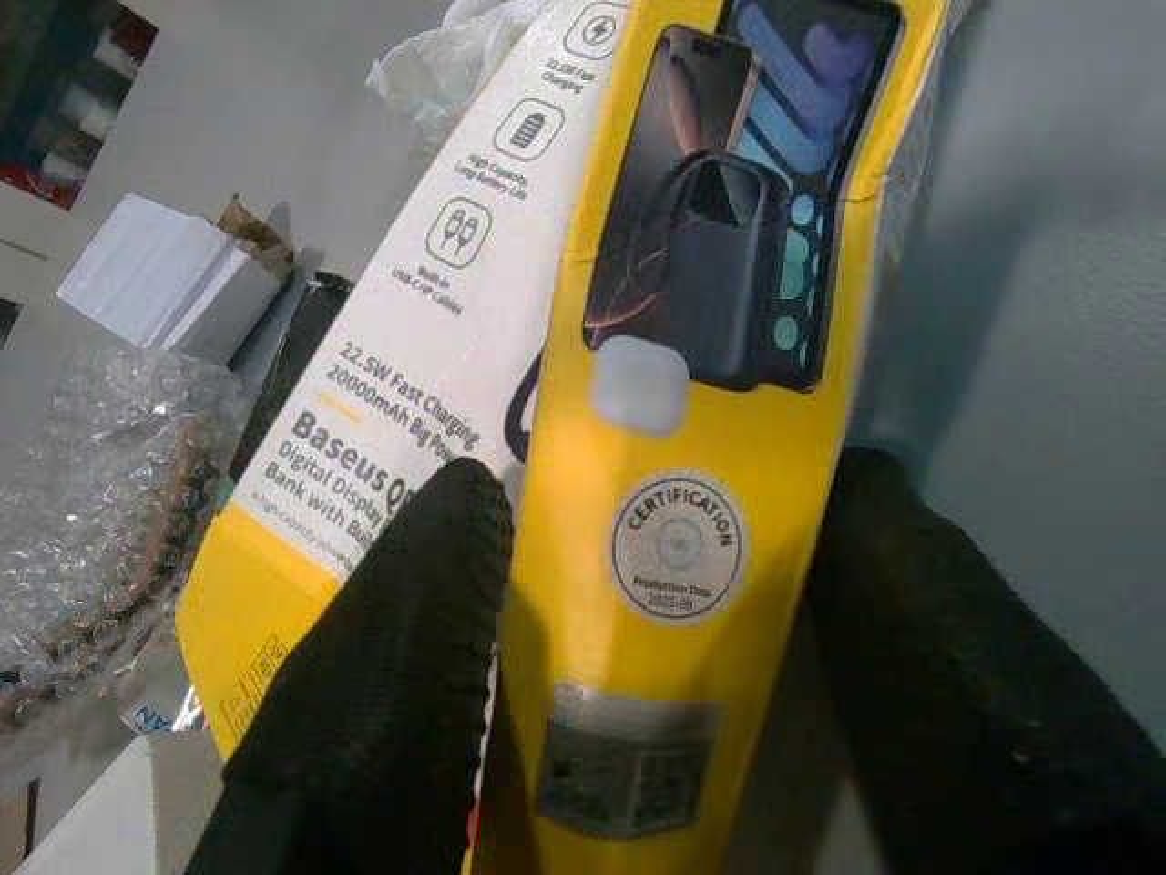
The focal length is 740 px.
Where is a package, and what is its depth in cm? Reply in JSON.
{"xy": [735, 241], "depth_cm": 8.2}
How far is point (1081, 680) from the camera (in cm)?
6.1
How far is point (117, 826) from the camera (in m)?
0.149
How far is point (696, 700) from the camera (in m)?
0.075
